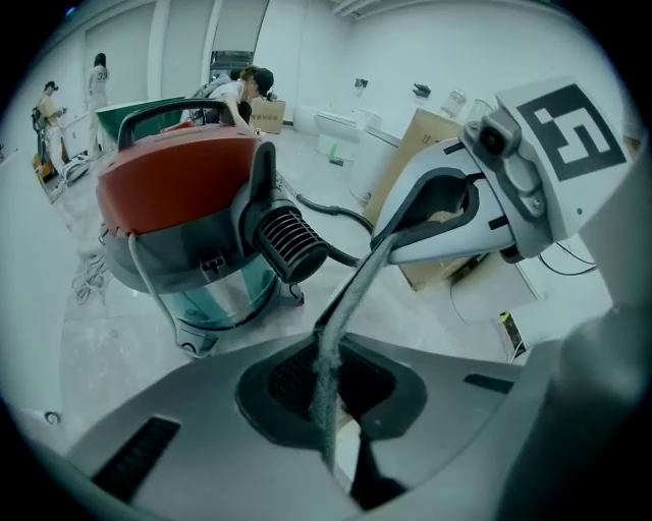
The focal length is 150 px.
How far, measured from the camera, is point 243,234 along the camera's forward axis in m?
0.14

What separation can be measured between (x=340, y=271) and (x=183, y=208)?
0.54 meters

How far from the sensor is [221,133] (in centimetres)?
10.2

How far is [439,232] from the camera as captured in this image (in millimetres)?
91

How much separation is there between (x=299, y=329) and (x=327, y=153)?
181.3 cm

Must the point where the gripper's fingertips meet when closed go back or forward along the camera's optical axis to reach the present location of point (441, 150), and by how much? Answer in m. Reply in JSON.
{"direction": "back", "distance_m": 0.023}

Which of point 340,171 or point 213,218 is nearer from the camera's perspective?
point 213,218

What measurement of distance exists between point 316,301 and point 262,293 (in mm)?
212

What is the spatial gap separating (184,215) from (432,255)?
19.7 cm

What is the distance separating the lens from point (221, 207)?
0.12 metres

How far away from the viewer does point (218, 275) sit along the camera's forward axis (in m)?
0.14

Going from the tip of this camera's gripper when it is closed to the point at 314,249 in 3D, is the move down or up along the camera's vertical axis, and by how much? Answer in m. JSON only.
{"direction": "up", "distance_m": 0.060}

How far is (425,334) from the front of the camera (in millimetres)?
540

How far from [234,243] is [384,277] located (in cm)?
64.5

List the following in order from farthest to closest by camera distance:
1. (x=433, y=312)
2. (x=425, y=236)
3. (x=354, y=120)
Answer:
(x=354, y=120) → (x=433, y=312) → (x=425, y=236)

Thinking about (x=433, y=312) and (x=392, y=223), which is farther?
(x=433, y=312)

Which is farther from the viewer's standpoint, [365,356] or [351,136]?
[351,136]

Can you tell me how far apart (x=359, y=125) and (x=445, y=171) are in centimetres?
190.0

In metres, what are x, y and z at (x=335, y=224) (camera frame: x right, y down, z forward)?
(0.059, -0.182, 0.798)

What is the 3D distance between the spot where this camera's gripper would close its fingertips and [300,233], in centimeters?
7.9

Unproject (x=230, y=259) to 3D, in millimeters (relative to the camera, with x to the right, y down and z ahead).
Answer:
(-103, 1, 155)

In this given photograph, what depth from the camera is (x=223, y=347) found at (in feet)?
1.08

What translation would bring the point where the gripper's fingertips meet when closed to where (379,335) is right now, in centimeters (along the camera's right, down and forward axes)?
(18.8, 22.0, 38.7)

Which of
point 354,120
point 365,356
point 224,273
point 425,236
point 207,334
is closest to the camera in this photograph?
point 365,356

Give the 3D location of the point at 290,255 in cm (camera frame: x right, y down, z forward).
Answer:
(-2.5, -0.2, 11.5)

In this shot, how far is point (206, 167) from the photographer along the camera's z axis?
0.308 feet

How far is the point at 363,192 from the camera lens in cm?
100.3
